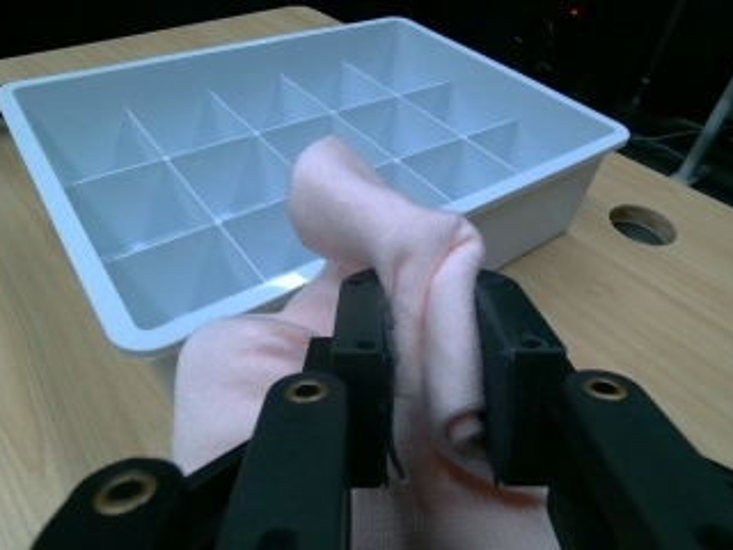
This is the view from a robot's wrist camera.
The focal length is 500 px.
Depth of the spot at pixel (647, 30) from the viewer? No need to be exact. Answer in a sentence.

From the viewpoint of this photo, the spot at pixel (647, 30) is 69 inches away.

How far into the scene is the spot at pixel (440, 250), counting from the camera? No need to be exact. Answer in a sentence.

By my estimate, the spot at pixel (440, 250) is 4 inches from the camera.

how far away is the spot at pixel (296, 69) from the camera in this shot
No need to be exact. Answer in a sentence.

The distance from the camera to the spot at pixel (296, 69) is 16 inches.

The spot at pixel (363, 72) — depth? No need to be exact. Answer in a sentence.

Relative to the camera, the spot at pixel (363, 72) sits at a depth of 17 inches.

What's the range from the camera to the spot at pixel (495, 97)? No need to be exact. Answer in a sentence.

The spot at pixel (495, 97) sits 15 inches from the camera.

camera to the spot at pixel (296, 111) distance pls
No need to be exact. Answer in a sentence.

The spot at pixel (296, 111) has a depth from the camera of 16 inches.

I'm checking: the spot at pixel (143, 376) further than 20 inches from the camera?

No

